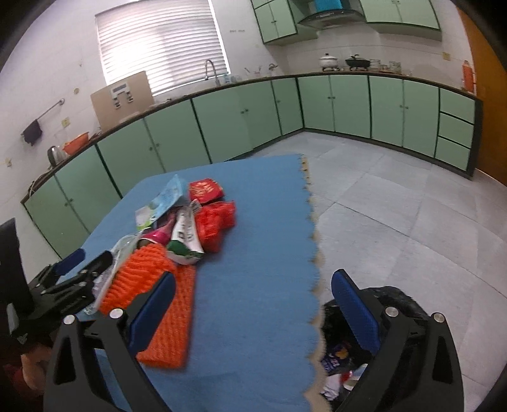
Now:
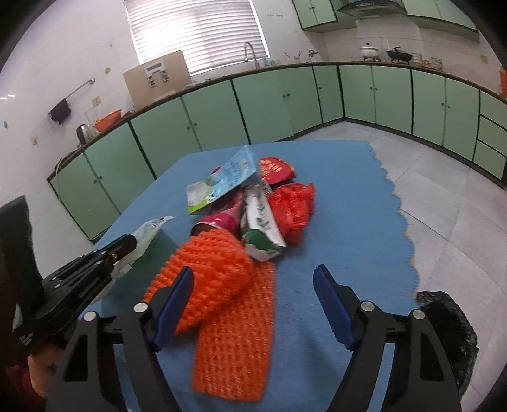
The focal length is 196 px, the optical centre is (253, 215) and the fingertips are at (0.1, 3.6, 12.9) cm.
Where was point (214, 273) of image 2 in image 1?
[149, 275]
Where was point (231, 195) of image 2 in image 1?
[167, 215]
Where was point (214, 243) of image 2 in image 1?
[150, 254]
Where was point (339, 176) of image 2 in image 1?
[263, 191]
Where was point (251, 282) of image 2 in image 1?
[175, 280]
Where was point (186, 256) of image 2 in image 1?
[132, 264]
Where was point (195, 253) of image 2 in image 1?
[137, 262]
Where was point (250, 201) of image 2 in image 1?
[179, 219]
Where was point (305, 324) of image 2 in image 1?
[217, 313]
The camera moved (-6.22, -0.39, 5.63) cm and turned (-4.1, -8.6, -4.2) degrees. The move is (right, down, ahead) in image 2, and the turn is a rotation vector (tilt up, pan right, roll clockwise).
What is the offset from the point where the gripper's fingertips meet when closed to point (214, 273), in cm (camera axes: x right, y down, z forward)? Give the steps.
Same point in image 1: (149, 275)
Lens distortion: too large to triangulate
Depth ≈ 14.6 cm
Right of the camera ≈ -3.1 cm
Down from the camera ≈ 4.5 cm
From the fingertips = (right, down, depth) - fingertips = (-3.1, 4.5, 14.6) - (0.1, 3.6, 12.9) = (-3.2, 0.9, 1.7) cm
Between the fingers? maybe
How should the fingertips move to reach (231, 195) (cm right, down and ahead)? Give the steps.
Same point in image 1: (167, 215)
Lens distortion: too large to triangulate
Depth ≈ 24.8 cm
Right of the camera = (x - centre x) × depth / focal length = (231 - 253) × 24.8 / 196 = -2.8 cm
Down from the camera = (y - centre y) × depth / focal length = (195 - 215) × 24.8 / 196 = -2.5 cm
From the fingertips = (right, down, depth) - fingertips = (-2.8, -2.5, 24.8) - (0.1, 3.6, 12.9) = (-2.9, -6.1, 11.9) cm
Between the fingers? no
